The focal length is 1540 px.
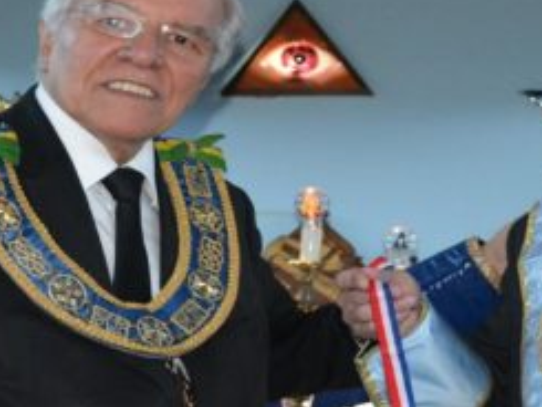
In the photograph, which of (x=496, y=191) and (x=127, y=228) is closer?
(x=127, y=228)

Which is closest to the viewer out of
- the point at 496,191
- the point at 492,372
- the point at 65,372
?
the point at 65,372

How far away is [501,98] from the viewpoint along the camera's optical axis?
5428mm

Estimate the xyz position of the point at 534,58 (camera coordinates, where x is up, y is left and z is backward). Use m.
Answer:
(0.51, -0.93, -5.44)

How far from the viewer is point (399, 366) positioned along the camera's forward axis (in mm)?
1940

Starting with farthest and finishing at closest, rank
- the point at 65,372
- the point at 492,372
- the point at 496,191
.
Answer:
the point at 496,191
the point at 492,372
the point at 65,372

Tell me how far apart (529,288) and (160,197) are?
51cm

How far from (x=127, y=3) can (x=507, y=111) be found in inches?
141

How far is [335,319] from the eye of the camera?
2373 mm

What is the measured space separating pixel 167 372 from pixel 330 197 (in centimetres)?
355

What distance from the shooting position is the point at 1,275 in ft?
6.04

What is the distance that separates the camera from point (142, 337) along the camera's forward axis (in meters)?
1.85

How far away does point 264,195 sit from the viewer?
547cm

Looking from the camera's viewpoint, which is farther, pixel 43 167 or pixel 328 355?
pixel 328 355

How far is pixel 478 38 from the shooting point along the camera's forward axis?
5456mm

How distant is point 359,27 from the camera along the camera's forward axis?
5.48 meters

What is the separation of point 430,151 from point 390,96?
24cm

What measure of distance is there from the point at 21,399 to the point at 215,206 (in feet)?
1.50

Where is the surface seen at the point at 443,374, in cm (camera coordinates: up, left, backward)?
(-24, -24, -216)

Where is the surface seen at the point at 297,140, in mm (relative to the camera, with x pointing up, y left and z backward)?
(223, -95, -5459)

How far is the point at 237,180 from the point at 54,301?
364cm

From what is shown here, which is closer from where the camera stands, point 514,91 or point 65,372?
point 65,372

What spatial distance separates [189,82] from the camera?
205cm
